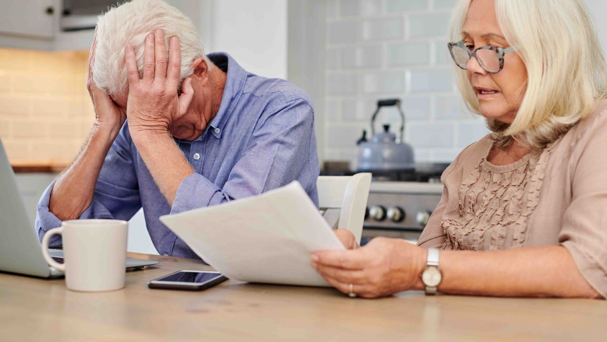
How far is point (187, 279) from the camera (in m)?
1.119
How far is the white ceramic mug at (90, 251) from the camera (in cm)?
107.2
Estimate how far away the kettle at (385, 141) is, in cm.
313.9
